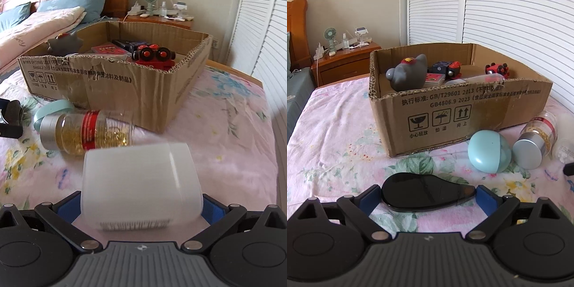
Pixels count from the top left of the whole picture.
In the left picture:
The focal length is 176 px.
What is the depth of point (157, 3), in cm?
98.8
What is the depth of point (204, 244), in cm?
5.6
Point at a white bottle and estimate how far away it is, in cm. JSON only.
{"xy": [141, 178], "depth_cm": 12.2}
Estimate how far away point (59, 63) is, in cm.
17.4
